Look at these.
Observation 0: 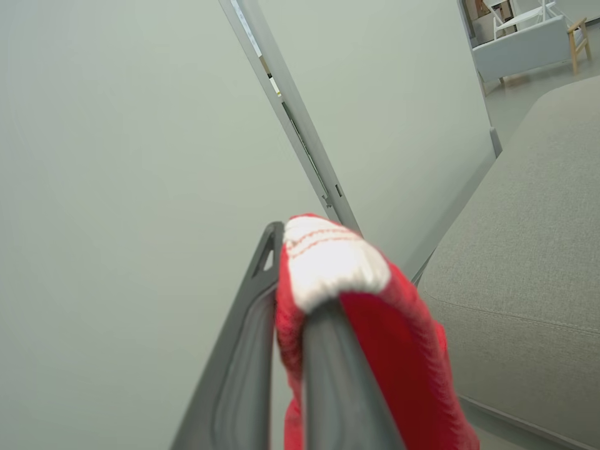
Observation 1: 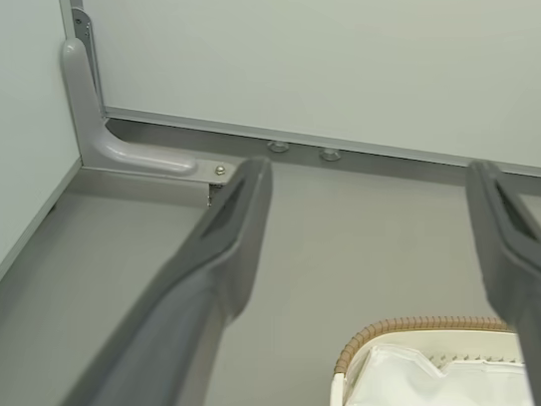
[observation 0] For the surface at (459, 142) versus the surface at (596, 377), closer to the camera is the surface at (596, 377).
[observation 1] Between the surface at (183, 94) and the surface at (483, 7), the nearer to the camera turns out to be the surface at (483, 7).
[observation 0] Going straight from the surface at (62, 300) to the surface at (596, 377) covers 77.2 centimeters.
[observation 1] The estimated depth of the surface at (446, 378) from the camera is 49.0 centimeters.
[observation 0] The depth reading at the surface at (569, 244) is 48.5 centimeters.
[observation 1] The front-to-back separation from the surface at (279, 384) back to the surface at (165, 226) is 18.3 centimeters.
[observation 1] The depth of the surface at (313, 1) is 67.3 centimeters.
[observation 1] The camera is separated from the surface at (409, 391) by 48.9 centimeters.
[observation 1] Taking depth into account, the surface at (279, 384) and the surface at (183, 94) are 47.4 centimeters apart.
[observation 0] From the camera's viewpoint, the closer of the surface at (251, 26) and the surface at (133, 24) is the surface at (133, 24).
